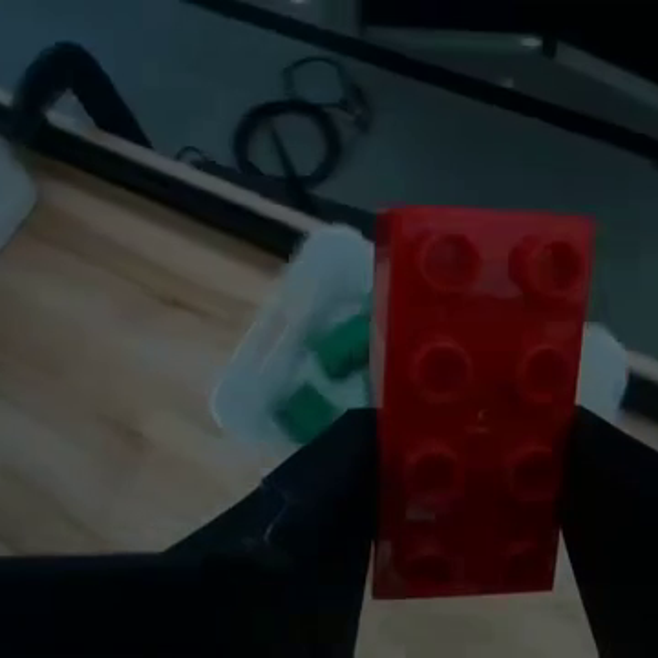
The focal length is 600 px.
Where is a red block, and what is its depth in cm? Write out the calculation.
Location: (481, 282)
Endpoints: (469, 593), (485, 211)
Size in pixels = sqrt((485 - 469)**2 + (593 - 211)**2) = 382 px
Actual size ~ 6.2 cm
Depth = focal length * actual size / size in pixels = 600 * 6.2 / 382 = 9.7 cm
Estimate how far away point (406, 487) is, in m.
0.09
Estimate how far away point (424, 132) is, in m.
1.61
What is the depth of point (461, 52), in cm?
173.4
